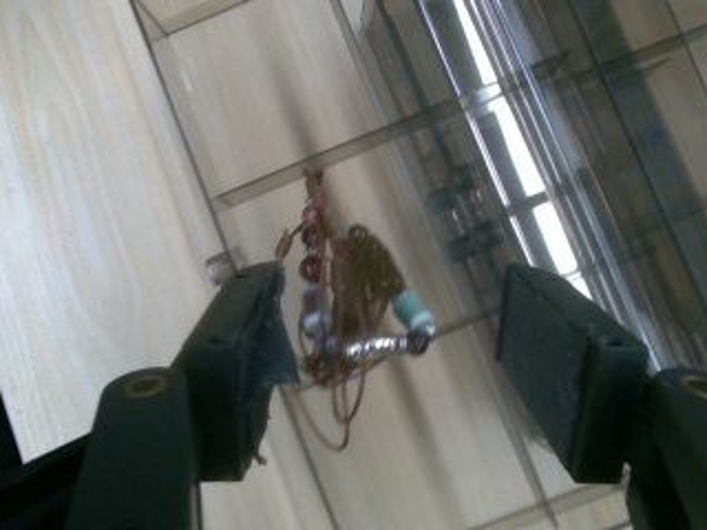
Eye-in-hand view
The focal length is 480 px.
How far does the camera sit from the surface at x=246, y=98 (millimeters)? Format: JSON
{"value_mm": 238}

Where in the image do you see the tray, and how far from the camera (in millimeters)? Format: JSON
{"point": [244, 133], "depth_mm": 238}

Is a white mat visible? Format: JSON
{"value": false}

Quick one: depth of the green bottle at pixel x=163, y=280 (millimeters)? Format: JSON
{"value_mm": null}

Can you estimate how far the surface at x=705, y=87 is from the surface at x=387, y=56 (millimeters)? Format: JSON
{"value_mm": 167}

